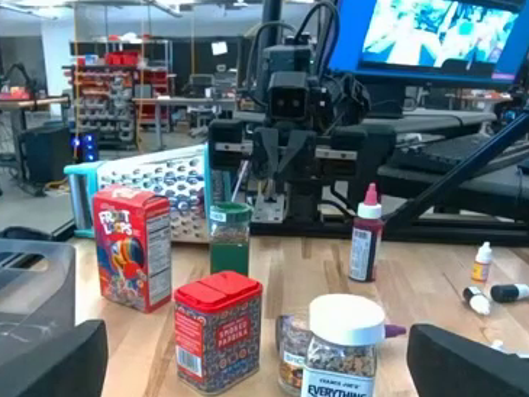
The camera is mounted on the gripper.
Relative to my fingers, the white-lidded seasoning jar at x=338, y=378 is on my right.
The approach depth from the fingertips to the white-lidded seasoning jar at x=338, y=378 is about 16.2 cm.
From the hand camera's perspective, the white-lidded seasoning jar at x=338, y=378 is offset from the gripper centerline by 12.0 cm down.
